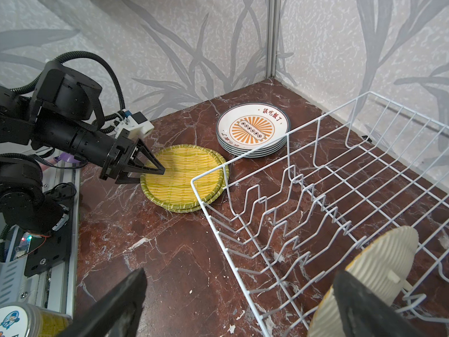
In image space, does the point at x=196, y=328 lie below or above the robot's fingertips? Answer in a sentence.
The point at x=196, y=328 appears below the robot's fingertips in the photo.
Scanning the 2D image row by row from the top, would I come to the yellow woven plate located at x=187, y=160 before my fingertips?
Yes.
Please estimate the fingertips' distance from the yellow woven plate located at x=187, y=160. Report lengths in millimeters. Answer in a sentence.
The gap from the gripper tips to the yellow woven plate located at x=187, y=160 is around 404 mm.
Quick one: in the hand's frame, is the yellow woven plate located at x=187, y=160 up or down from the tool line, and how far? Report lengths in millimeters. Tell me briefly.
Move 104 mm down.
